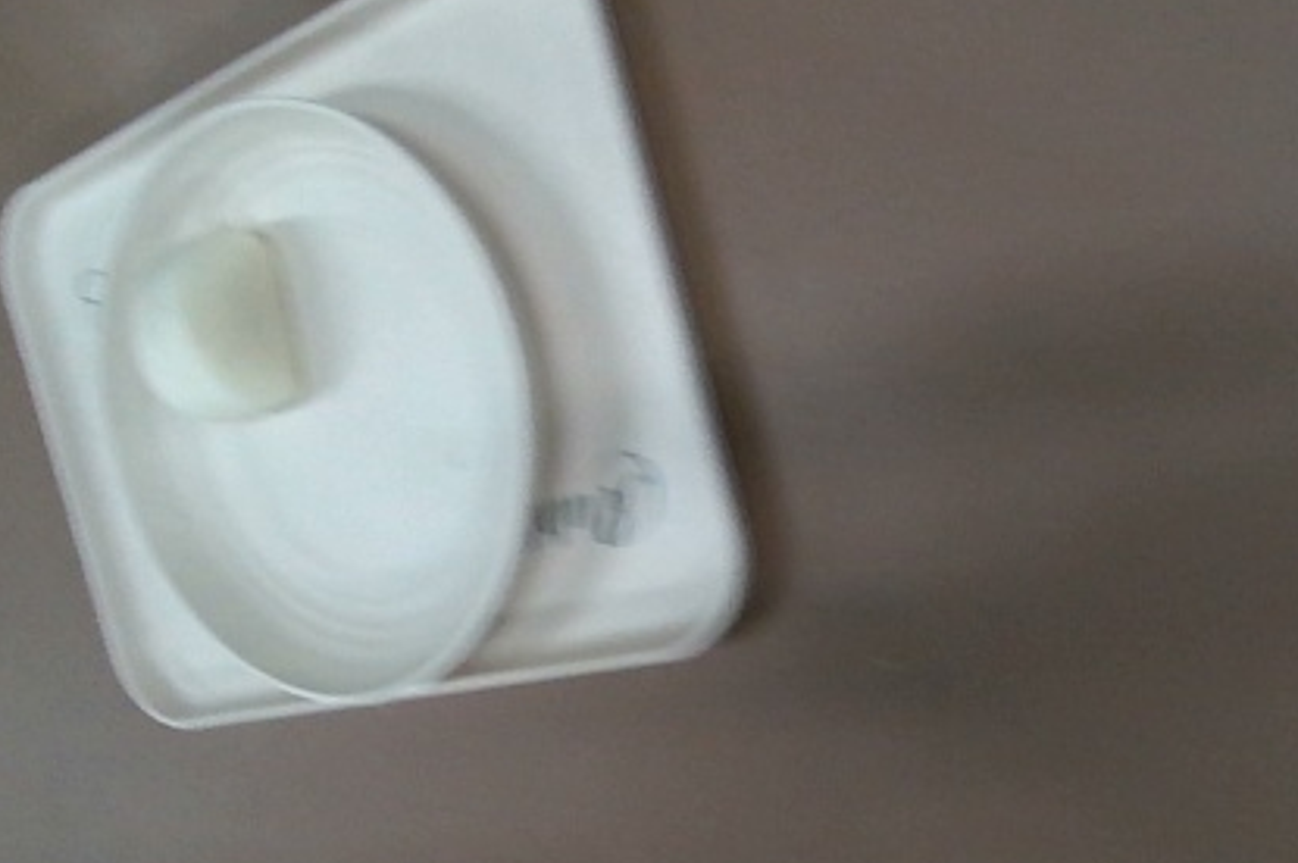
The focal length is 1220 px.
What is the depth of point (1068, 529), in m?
0.307
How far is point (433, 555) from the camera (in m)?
0.410
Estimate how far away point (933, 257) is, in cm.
31.2
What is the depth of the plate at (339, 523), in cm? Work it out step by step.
Actual size ≈ 20.6 cm
Edges: (320, 107), (320, 698)
Size in the image = 698 - 107 = 591 px
Distance = focal length × actual size / size in the image = 1220 × 20.6 / 591 = 42.5 cm
